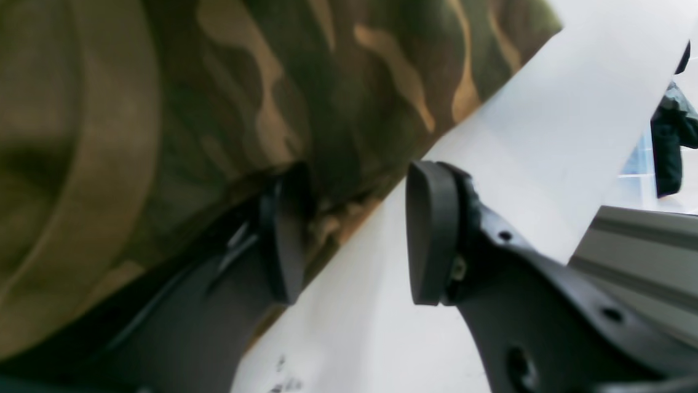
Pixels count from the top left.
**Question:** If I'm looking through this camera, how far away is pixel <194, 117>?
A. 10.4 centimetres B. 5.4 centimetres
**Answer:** A

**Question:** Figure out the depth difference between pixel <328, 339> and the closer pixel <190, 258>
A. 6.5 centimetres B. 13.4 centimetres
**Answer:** A

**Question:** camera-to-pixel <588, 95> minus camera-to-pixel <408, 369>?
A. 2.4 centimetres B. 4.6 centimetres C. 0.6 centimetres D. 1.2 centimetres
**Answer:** A

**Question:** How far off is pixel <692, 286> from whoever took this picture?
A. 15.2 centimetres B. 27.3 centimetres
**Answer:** A

